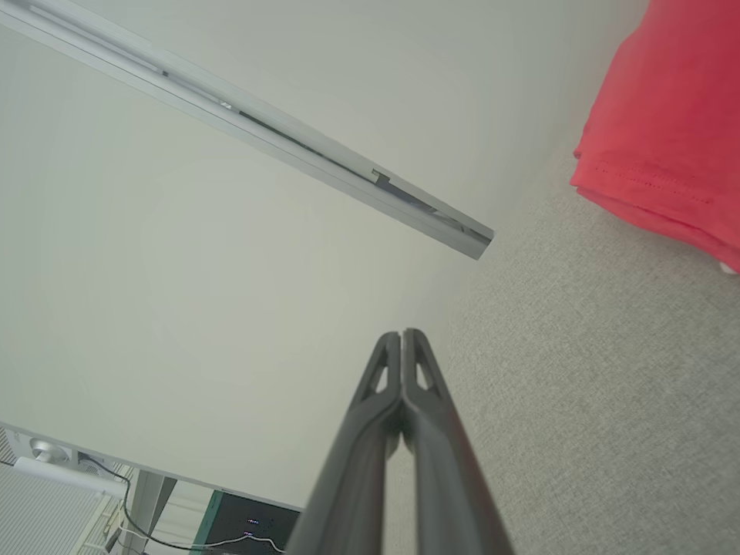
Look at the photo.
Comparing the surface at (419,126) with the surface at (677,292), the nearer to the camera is the surface at (677,292).
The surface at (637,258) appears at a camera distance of 206 mm.
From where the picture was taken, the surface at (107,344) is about 903 mm away.
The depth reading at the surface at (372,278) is 797 mm.
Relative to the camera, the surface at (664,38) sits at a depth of 193 mm.
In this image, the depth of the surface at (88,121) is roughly 709 mm.
